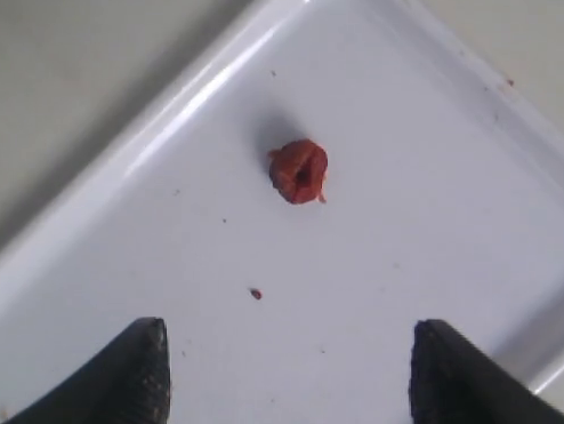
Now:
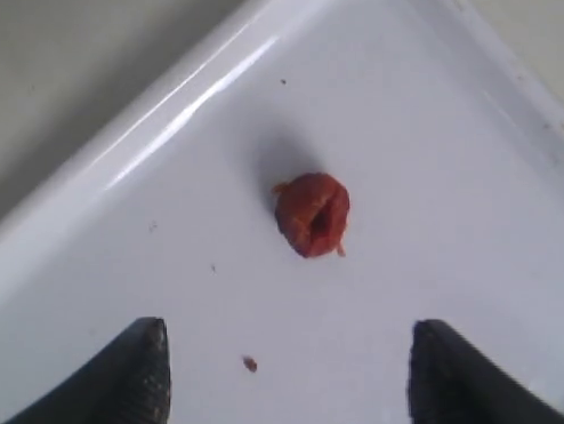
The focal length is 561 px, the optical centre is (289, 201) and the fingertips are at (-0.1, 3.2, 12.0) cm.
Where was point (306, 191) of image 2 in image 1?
[292, 153]
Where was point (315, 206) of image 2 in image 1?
[297, 162]
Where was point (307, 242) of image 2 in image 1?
[293, 191]
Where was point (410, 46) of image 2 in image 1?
[372, 38]
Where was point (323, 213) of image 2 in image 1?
[305, 168]
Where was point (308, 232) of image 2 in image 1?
[294, 183]
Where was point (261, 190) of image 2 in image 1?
[258, 156]
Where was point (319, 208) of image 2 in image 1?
[300, 164]
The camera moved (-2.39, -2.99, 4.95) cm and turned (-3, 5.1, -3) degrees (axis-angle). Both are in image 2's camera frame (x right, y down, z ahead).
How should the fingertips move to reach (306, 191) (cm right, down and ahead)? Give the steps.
In image 1: (292, 153)
Lens distortion: small
With the camera's turn undone = (292, 153) rotated by (3, -5.1, 3) degrees = (245, 122)
Shift in y = 122 - 191 = -69 px
Pixels from centre = 122 - 201 = -79 px
Depth = (focal length * move down - pixels from centre * move ahead) / shift = (561 * (-2.99) - (-79) * 4.95) / (-69) = (-1677.39 - (-391.05)) / (-69) = -1286.34 / (-69) = 18.6 cm
Right of the camera = (x - centre x) * depth / focal length = (306 - 289) * 18.6 / 561 = 0.6 cm
Down from the camera = (y - centre y) * depth / focal length = (191 - 201) * 18.6 / 561 = -0.3 cm
From the fingertips = (right, down, depth) - fingertips = (0.6, -0.3, 18.6) - (-0.1, 3.2, 12.0) = (0.7, -3.5, 6.6) cm
Between the fingers? no
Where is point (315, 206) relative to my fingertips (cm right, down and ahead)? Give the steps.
In image 1: (297, 162)
Lens distortion: small
With the camera's turn undone = (297, 162) rotated by (3, -5.1, 3) degrees = (250, 131)
Shift in y = 131 - 206 = -75 px
Pixels from centre = 131 - 201 = -70 px
Depth = (focal length * move down - pixels from centre * move ahead) / shift = (561 * (-2.99) - (-70) * 4.95) / (-75) = (-1677.39 - (-346.5)) / (-75) = -1330.89 / (-75) = 17.7 cm
Right of the camera = (x - centre x) * depth / focal length = (315 - 289) * 17.7 / 561 = 0.8 cm
Down from the camera = (y - centre y) * depth / focal length = (206 - 201) * 17.7 / 561 = 0.2 cm
From the fingertips = (right, down, depth) - fingertips = (0.8, 0.2, 17.7) - (-0.1, 3.2, 12.0) = (0.9, -3.0, 5.7) cm
Between the fingers? no
